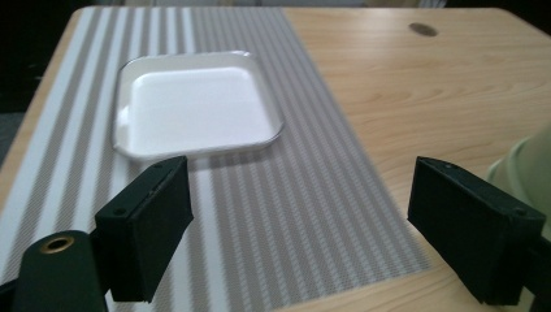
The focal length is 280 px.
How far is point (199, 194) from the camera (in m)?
0.23
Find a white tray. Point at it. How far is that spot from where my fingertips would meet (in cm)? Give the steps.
Where the fingertips would meet: pixel (301, 172), depth ≈ 11.2 cm
White tray: pixel (198, 111), depth ≈ 29.1 cm
Forward = object depth − fingertip depth = 29.1 − 11.2 = 17.9 cm
Right of the fingertips ≈ -8.9 cm
Down from the fingertips ≈ -5.2 cm
Distance = √(forward² + right² + down²) = √(17.9² + (-8.9)² + (-5.2)²) = 20.7 cm
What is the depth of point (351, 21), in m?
0.47
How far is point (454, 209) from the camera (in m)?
0.08
